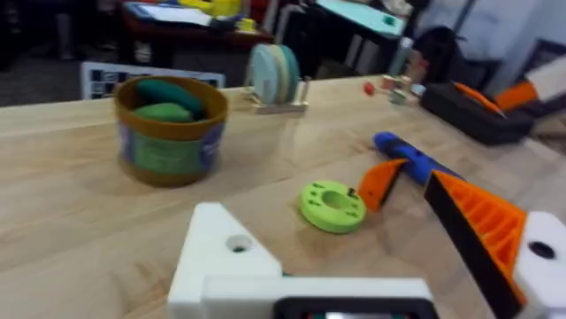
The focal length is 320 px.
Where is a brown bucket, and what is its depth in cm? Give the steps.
Pixel: (168, 150)
Opposite edges: (119, 131), (222, 131)
Size in pixels = 222 − 119 = 103 px
Physical size ≈ 12.0 cm
Distance from the camera = focal length × physical size / size in pixels = 320 × 12.0 / 103 = 37.3 cm
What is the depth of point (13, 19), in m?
2.647
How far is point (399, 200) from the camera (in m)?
0.493
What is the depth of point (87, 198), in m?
0.376
